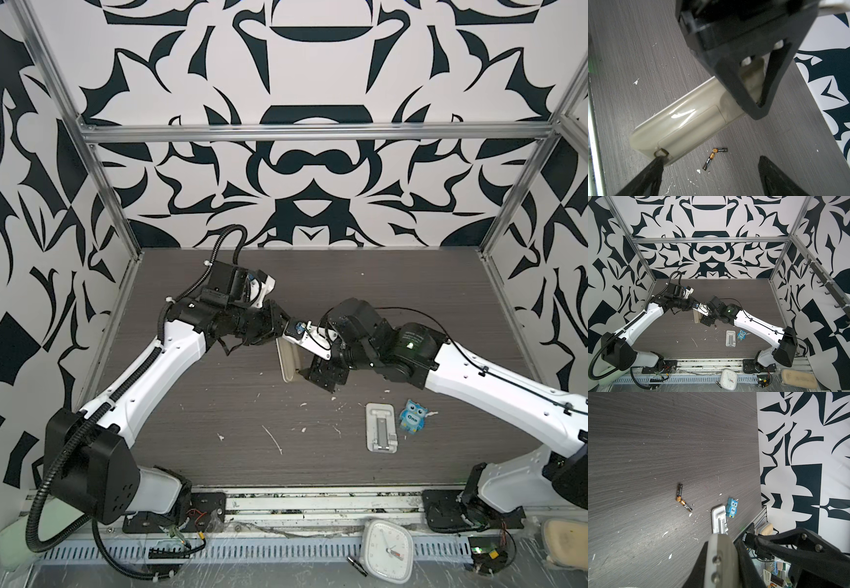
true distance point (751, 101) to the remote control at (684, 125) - 5.7cm
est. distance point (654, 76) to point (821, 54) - 61.1cm
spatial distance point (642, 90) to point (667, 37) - 18.5cm
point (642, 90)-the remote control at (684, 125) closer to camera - The remote control at (684, 125)
